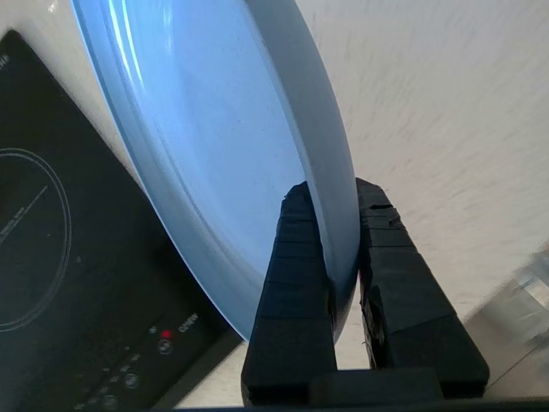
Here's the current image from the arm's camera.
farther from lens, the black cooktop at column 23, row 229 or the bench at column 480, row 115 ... black cooktop
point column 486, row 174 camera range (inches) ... 9.8
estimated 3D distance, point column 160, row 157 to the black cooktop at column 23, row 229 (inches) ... 10.6
